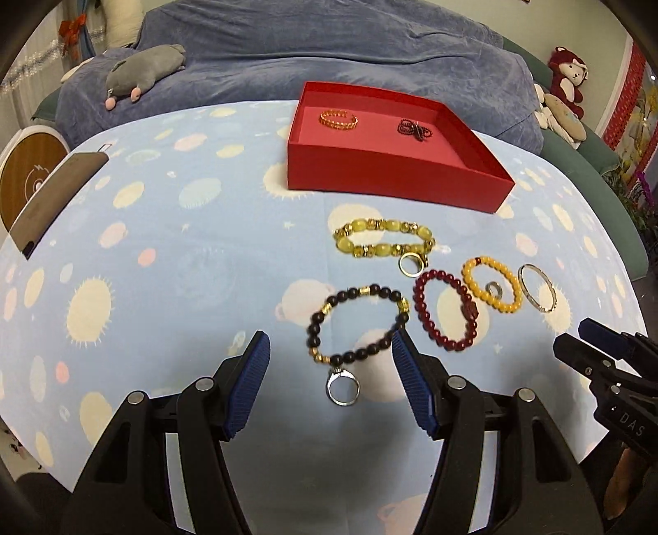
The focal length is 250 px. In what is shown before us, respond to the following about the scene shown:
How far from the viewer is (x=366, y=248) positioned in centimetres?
19.3

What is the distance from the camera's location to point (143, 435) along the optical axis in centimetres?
4.5

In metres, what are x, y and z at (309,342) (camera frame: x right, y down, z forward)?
(-0.012, 0.046, 0.150)

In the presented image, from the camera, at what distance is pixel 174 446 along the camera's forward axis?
10.4 cm

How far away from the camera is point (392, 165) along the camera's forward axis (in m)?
0.206

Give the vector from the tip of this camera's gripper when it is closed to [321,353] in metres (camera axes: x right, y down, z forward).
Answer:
(-0.005, 0.018, 0.019)

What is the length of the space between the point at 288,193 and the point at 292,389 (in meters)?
0.170

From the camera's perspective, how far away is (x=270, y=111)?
34.6cm

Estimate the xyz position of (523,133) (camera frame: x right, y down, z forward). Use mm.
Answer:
(875, -601, 768)

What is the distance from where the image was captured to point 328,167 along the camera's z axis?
0.209 metres

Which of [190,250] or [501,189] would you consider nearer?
[190,250]

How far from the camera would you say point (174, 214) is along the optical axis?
0.665 ft

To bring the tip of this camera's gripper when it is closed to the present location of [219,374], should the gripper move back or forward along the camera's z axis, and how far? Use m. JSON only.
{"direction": "back", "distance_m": 0.049}

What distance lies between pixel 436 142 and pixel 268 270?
32.7 centimetres

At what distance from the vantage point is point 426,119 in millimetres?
370

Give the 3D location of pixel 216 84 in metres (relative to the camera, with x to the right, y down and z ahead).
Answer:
(-0.384, -0.622, 0.634)

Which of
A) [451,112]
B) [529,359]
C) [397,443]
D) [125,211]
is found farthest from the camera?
[451,112]

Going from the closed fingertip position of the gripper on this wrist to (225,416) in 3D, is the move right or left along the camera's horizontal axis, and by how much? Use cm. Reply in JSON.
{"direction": "left", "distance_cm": 3.2}

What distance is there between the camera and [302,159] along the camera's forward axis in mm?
202

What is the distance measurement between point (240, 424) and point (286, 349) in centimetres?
7.9

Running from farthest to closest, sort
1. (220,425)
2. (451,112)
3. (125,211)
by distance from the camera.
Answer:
(451,112) > (125,211) > (220,425)

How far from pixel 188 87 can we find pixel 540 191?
104.8 cm

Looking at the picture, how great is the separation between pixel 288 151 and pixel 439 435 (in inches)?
8.36

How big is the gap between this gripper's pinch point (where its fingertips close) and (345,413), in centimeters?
5.1

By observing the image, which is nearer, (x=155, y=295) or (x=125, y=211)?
(x=155, y=295)

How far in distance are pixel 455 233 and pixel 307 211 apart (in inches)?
5.66
